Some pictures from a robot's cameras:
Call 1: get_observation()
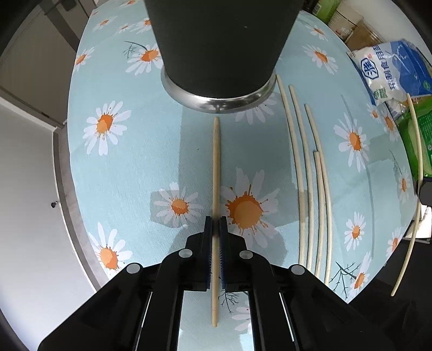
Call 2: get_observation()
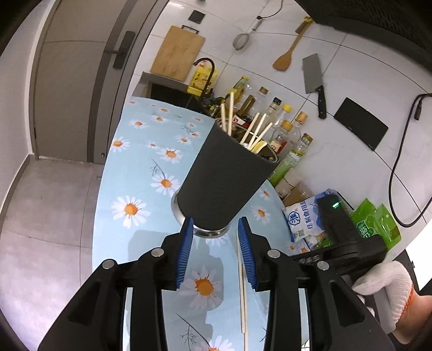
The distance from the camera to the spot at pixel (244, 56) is 32.7 in.
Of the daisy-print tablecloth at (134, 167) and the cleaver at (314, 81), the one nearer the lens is the daisy-print tablecloth.
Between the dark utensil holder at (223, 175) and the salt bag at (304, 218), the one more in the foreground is the dark utensil holder.
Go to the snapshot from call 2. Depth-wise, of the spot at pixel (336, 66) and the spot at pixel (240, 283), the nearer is the spot at pixel (240, 283).
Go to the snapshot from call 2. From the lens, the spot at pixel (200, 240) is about 10.2 in away.
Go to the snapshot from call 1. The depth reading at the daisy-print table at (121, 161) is 5.2 in.
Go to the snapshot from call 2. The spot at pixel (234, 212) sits 10.3 in from the camera.
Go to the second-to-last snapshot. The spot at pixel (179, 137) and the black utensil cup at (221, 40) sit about 3.4 in from each other.
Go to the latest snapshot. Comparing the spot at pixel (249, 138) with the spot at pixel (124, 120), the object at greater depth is the spot at pixel (124, 120).
